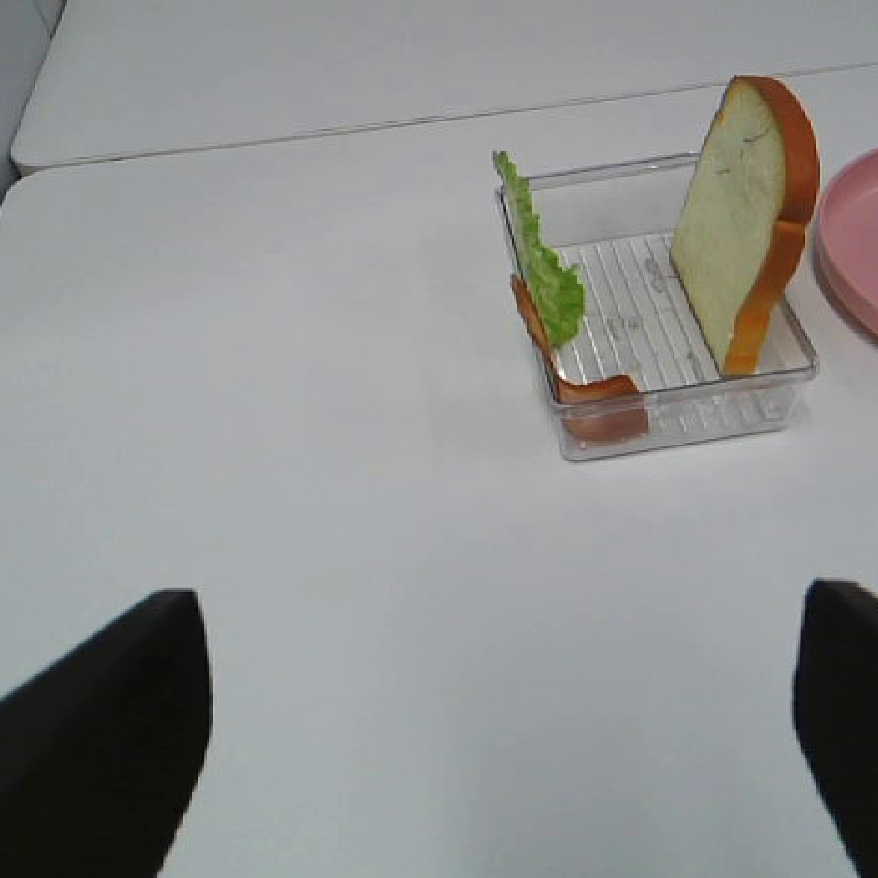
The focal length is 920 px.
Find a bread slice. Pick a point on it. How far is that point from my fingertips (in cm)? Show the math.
Where the fingertips would meet: at (498, 649), depth ~ 12.1 cm
Bread slice: at (753, 187), depth ~ 45.9 cm
Ahead = object depth - fingertip depth = 45.9 - 12.1 = 33.8 cm
Right of the fingertips ~ 12.6 cm
Down from the fingertips ~ -14.1 cm
Distance = sqrt(ahead**2 + right**2 + down**2) = sqrt(33.8**2 + 12.6**2 + (-14.1)**2) = 38.7 cm
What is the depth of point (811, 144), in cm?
42.9
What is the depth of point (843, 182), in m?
0.581
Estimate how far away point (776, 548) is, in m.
0.438
